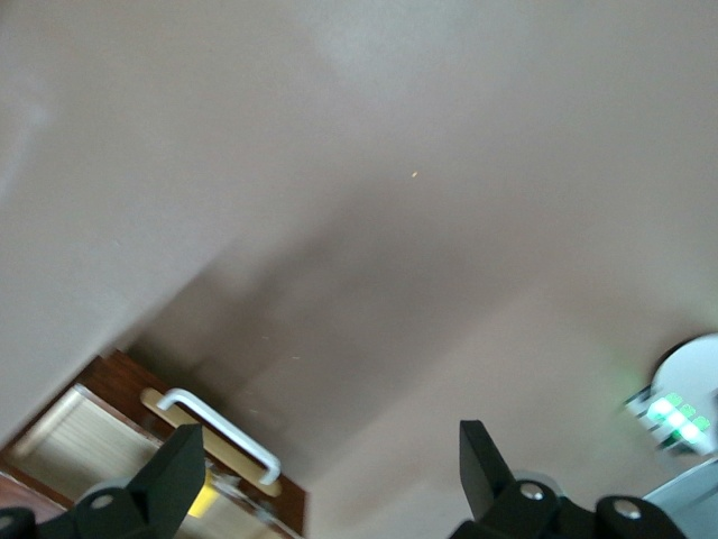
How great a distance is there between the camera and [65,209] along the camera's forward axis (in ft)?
1.865

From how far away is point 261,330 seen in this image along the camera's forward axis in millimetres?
639

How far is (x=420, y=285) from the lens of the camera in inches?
24.32

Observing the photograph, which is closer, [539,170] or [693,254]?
[539,170]

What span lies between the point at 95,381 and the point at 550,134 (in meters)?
0.598

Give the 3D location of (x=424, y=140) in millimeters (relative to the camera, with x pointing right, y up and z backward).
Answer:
(79, 163, -544)

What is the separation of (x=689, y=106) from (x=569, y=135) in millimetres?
149

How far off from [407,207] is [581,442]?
511 mm

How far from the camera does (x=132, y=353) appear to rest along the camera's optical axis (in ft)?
2.126

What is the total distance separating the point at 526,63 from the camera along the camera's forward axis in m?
0.513

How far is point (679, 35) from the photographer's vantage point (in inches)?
19.85

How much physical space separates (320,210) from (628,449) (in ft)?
2.165

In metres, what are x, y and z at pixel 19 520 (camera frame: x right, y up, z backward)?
(-0.076, -0.055, -0.096)

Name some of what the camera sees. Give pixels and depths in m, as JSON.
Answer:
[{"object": "drawer handle", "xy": [227, 429], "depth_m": 0.512}]

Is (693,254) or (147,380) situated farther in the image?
(693,254)

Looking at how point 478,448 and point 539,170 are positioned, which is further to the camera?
point 539,170

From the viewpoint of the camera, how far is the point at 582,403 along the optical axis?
2.291ft

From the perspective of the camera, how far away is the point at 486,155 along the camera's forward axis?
55.2cm
